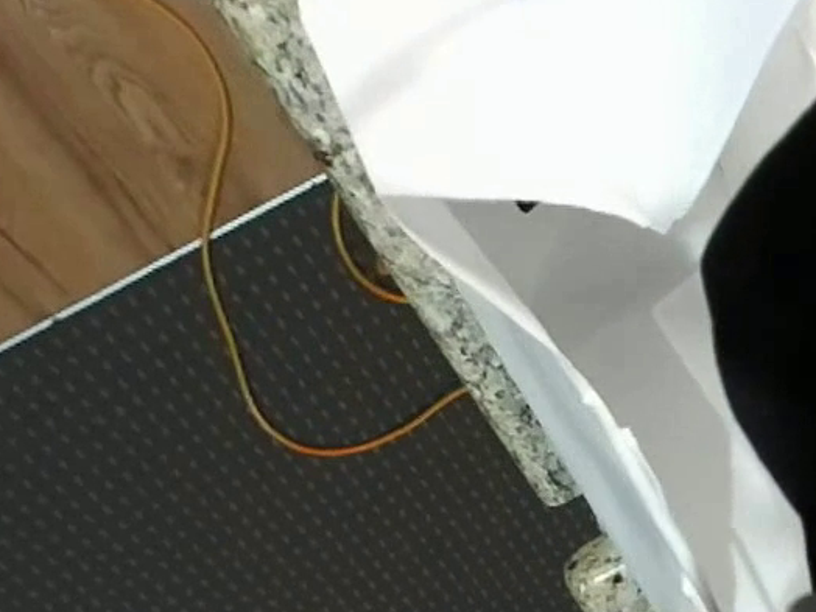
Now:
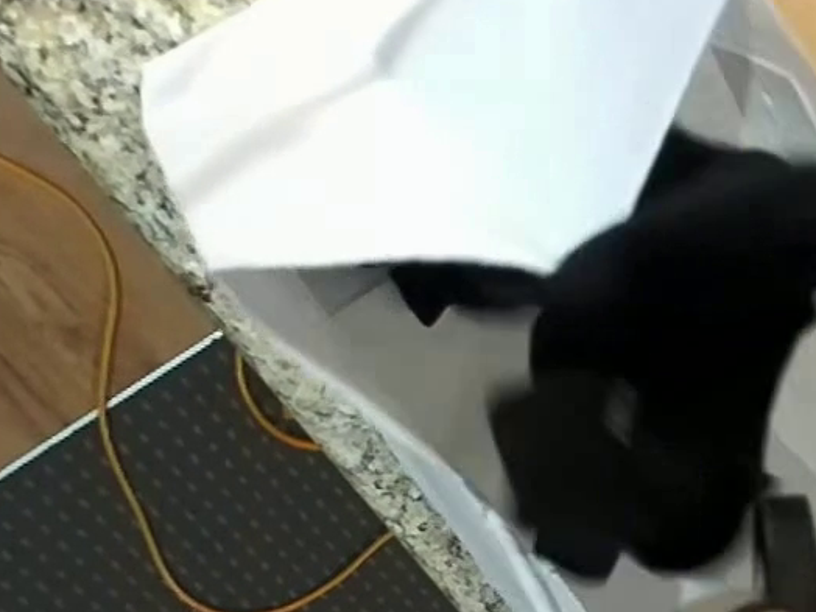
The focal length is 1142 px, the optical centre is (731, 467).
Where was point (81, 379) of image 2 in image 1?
[189, 208]
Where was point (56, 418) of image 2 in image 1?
[163, 242]
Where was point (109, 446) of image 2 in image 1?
[209, 275]
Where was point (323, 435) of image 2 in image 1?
[419, 300]
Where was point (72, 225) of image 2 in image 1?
[191, 58]
